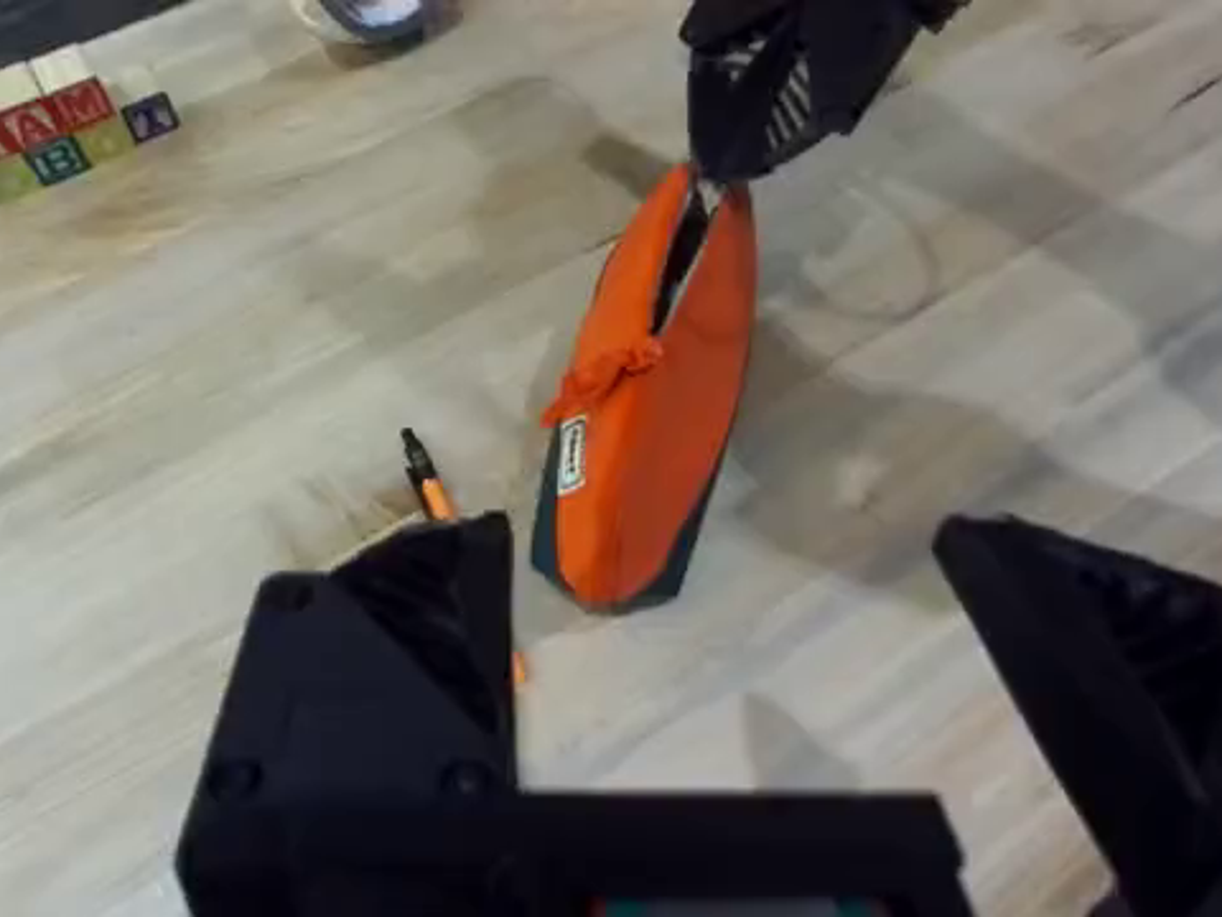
**Give the true size of the orange bag along its longest axis. Answer in inches. Leave out the unit.**
8.1

**Grasp planning: width of the orange bag? Answer in inches. Leave out the unit.**
3.2

